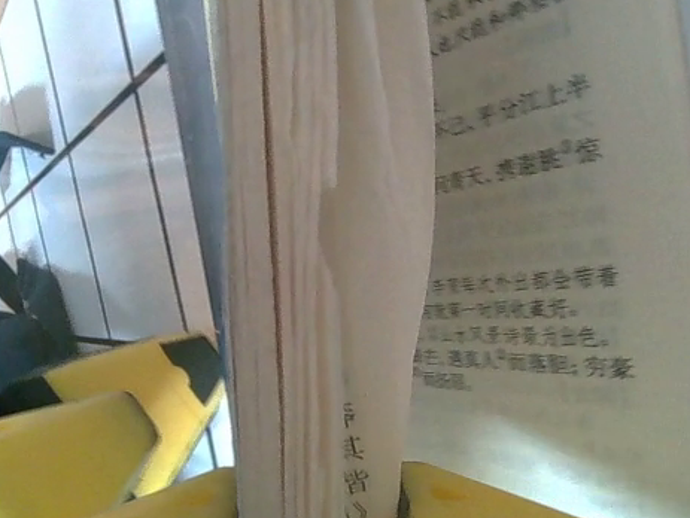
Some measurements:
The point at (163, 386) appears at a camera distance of 18.0 cm.
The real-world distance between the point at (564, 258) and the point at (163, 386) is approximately 13.1 cm.
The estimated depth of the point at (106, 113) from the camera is 23.9 cm.
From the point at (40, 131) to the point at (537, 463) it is 31.9 cm.
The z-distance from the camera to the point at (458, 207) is 11.0 cm.
